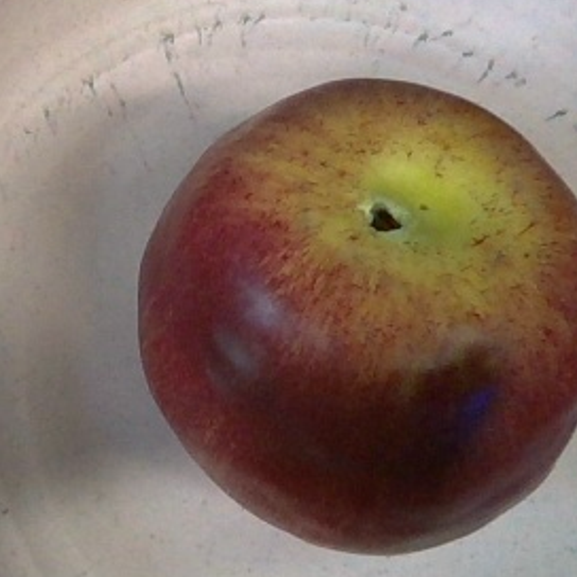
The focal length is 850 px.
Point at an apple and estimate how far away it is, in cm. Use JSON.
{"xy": [374, 283], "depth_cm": 11.8}
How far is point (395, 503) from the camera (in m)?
0.120
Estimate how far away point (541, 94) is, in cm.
22.0
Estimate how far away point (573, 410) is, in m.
0.125
